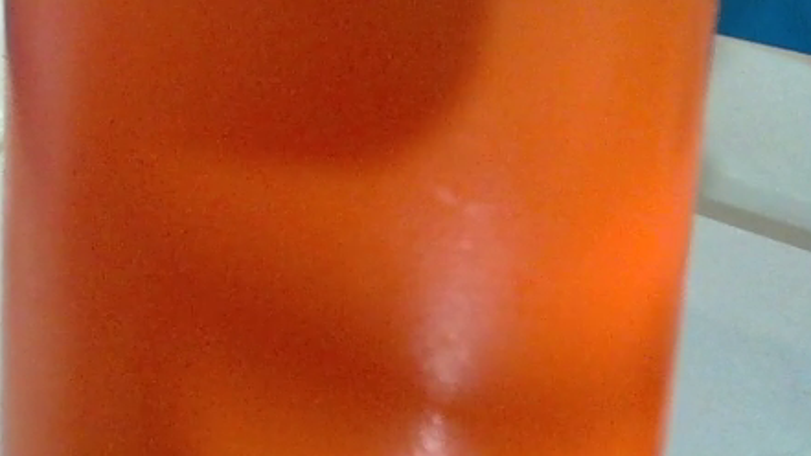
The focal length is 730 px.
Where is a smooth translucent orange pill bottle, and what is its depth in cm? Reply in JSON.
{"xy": [361, 63], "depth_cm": 4.4}
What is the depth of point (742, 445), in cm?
37.5
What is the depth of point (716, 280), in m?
0.503
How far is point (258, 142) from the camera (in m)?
0.045
